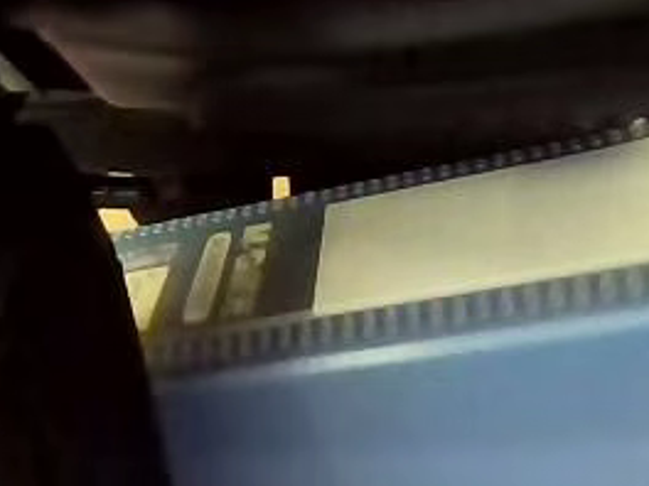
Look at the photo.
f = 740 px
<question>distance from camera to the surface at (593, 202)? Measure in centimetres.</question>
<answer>7.7 cm.</answer>
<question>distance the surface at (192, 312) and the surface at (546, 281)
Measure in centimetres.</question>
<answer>3.4 cm.</answer>
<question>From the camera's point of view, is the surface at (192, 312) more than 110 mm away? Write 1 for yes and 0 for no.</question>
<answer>0</answer>
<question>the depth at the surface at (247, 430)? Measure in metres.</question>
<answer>0.072 m.</answer>
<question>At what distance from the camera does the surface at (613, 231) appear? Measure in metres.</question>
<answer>0.073 m.</answer>
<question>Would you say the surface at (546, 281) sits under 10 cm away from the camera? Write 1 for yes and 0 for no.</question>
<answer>1</answer>
